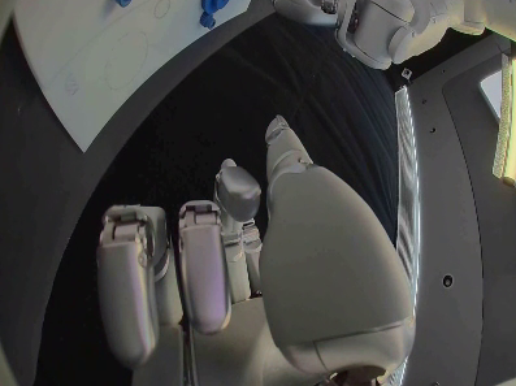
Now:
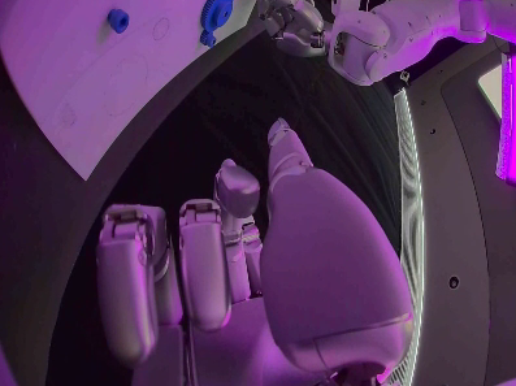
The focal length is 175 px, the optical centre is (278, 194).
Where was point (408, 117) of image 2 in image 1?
[409, 114]
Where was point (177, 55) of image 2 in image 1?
[177, 34]
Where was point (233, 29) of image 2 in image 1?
[233, 13]
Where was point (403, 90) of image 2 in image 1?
[404, 87]
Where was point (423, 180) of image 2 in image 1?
[421, 178]
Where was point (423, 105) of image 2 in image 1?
[423, 104]
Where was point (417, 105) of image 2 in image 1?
[418, 104]
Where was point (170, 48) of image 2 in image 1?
[171, 27]
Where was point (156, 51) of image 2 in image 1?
[157, 28]
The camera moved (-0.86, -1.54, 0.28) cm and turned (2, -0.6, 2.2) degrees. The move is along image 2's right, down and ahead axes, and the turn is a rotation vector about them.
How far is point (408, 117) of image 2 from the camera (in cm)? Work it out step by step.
In image 1: (409, 114)
Lens distortion: too large to triangulate
Estimated depth ≈ 195.5 cm
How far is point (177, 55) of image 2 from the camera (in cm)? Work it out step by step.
In image 1: (177, 34)
Lens distortion: too large to triangulate
Estimated depth ≈ 19.1 cm
